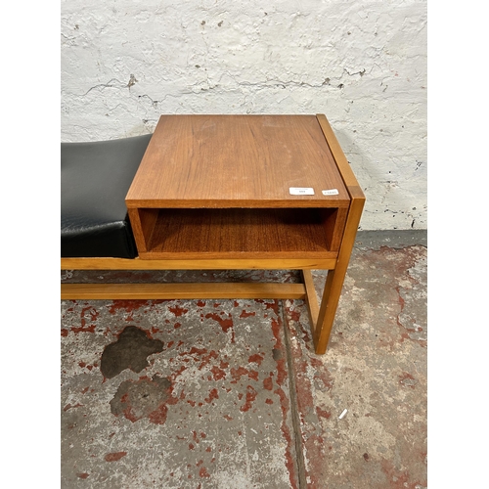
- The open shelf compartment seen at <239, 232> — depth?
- ~108.9 cm
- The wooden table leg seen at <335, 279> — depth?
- ~106.2 cm
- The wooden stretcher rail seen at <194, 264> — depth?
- ~104.4 cm
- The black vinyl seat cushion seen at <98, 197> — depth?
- ~103.5 cm
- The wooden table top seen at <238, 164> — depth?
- ~103.4 cm
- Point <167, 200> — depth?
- ~93.9 cm
